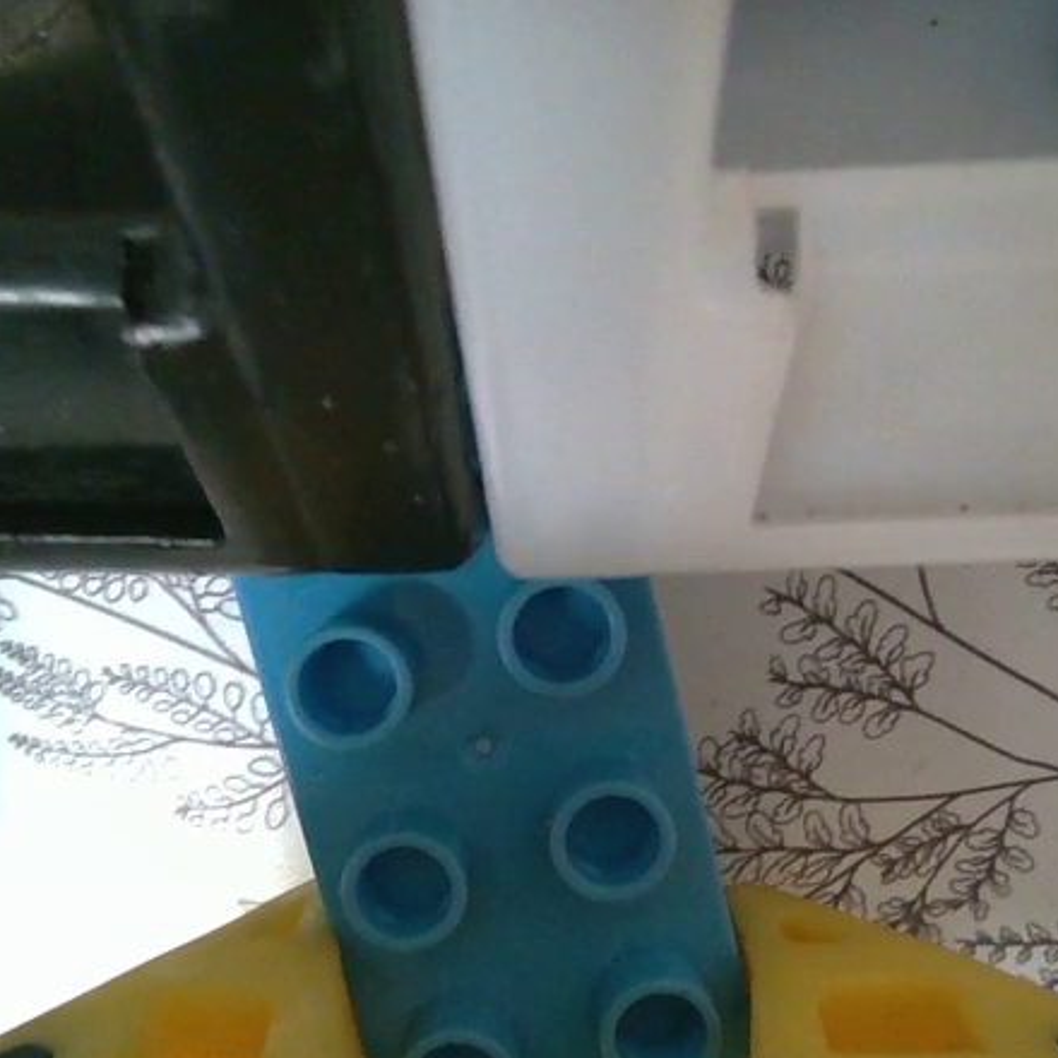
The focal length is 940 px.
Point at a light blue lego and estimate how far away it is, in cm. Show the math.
Location: (482, 732)
Endpoints: (315, 869), (694, 778)
Apparent size = sqrt((694 - 315)^2 + (869 - 778)^2) = 390 px
Physical size: about 3.2 cm
Depth = focal length * physical size / apparent size = 940 * 3.2 / 390 = 7.7 cm
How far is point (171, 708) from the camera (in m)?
0.097
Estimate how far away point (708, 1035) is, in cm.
7.3
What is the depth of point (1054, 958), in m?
0.098
